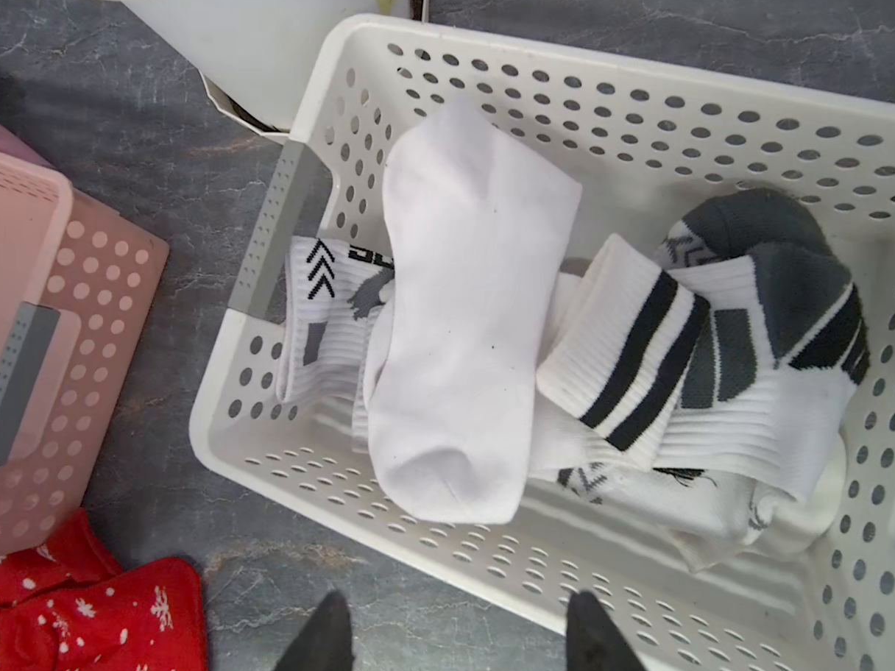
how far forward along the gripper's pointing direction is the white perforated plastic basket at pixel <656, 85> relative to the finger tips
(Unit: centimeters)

16.5 cm

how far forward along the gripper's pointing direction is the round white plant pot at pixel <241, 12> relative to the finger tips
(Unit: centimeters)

19.1 cm

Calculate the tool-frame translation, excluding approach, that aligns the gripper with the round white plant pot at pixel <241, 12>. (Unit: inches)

3.7 in to the left and 4.4 in up

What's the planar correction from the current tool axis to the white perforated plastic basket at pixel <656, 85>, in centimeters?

8.1 cm to the right and 8.5 cm up

